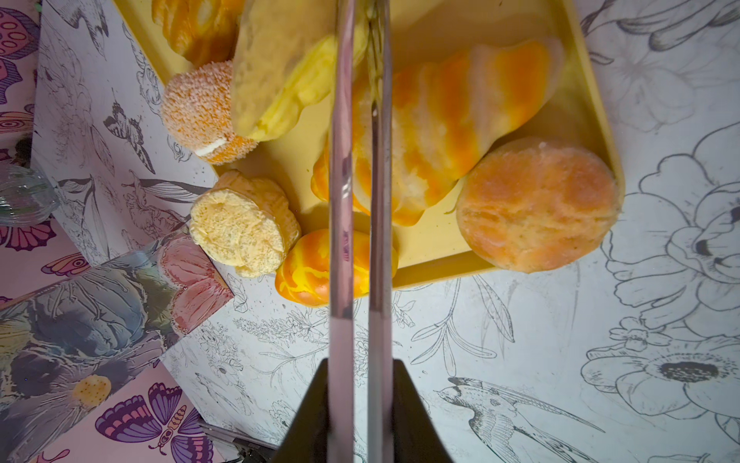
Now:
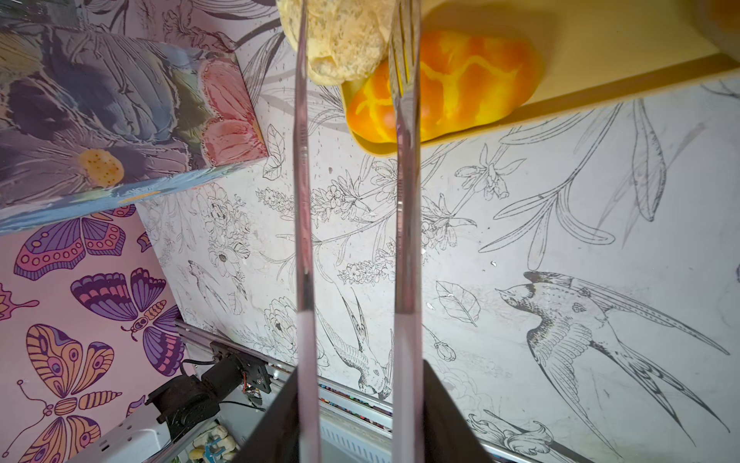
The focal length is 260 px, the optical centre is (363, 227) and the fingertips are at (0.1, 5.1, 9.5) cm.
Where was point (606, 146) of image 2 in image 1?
[463, 293]
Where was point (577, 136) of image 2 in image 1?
[442, 286]
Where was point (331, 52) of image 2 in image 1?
[245, 264]
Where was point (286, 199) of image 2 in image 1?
[258, 326]
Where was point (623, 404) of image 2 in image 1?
out of view
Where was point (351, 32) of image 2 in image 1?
[254, 253]
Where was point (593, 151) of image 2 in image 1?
[457, 296]
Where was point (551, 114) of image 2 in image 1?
[414, 284]
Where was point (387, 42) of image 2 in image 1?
[283, 250]
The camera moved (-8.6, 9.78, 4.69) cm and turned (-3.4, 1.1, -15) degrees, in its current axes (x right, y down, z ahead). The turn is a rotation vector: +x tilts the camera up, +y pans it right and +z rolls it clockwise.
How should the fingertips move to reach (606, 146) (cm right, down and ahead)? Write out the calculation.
Match in image 1: (463, 293)
Lens distortion: small
Corrected for the turn = (463, 293) rotated by (3.4, -1.1, 15) degrees = (438, 299)
Disparity in x = 438 − 606 = -168 px
Pixels from centre = 438 − 363 = 75 px
Depth = (focal length × move right − pixels from centre × move ahead) / disparity = (260 × (-8.6) − 75 × 4.69) / (-168) = (-2236 − 351.75) / (-168) = -2587.75 / (-168) = 15.4 cm
Right of the camera ≈ 14.4 cm
Down from the camera ≈ -4.4 cm
From the fingertips = (right, down, depth) − fingertips = (14.4, -4.4, 15.4) − (0.1, 5.1, 9.5) = (14.3, -9.5, 5.9) cm
Between the fingers? no
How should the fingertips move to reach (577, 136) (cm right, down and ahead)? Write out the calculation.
Match in image 1: (442, 286)
Lens distortion: small
Corrected for the turn = (442, 286) rotated by (3.4, -1.1, 15) degrees = (420, 287)
Disparity in x = 420 − 577 = -157 px
Pixels from centre = 420 − 363 = 57 px
Depth = (focal length × move right − pixels from centre × move ahead) / disparity = (260 × (-8.6) − 57 × 4.69) / (-157) = (-2236 − 267.33) / (-157) = -2503.33 / (-157) = 15.9 cm
Right of the camera ≈ 13.1 cm
Down from the camera ≈ -5.2 cm
From the fingertips = (right, down, depth) − fingertips = (13.1, -5.2, 15.9) − (0.1, 5.1, 9.5) = (13.0, -10.3, 6.4) cm
Between the fingers? no
